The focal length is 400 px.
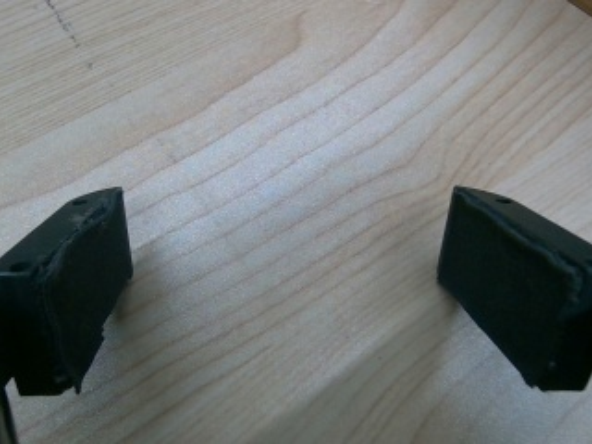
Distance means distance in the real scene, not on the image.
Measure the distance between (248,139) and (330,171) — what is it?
25 millimetres

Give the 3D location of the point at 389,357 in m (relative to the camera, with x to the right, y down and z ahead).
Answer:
(0.021, 0.032, 0.095)

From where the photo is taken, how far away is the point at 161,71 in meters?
0.12

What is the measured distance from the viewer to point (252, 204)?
0.11m

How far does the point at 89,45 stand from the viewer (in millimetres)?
126

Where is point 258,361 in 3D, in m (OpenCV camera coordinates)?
(-0.009, 0.032, 0.092)

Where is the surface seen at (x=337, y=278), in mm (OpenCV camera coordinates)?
(10, 14, 102)

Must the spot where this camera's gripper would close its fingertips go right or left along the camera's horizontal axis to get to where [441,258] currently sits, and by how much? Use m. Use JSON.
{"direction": "right", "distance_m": 0.036}

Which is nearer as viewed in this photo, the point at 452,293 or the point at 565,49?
the point at 452,293

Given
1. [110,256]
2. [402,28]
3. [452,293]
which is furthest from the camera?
[402,28]

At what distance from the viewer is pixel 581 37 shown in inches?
5.78

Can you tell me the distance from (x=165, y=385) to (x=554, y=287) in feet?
0.25

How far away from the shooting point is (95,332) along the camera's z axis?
72 millimetres

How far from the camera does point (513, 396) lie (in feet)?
0.31

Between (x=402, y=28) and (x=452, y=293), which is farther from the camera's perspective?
(x=402, y=28)

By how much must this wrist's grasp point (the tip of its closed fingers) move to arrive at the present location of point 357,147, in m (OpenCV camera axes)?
(0.018, -0.024, 0.007)

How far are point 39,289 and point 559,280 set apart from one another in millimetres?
80

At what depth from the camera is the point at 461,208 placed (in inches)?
3.38

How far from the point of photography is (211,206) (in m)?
0.11

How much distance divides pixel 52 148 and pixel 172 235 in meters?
0.05

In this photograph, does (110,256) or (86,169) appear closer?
(110,256)

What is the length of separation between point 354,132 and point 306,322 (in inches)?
2.30

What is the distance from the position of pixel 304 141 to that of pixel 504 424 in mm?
85

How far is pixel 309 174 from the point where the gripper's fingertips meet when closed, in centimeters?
1.6

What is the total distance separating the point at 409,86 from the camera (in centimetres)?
13.1

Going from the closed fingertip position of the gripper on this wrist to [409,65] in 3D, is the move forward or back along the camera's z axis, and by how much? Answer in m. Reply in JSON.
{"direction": "forward", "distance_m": 0.022}

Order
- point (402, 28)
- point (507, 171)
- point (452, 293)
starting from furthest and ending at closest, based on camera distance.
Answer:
point (402, 28) > point (507, 171) > point (452, 293)
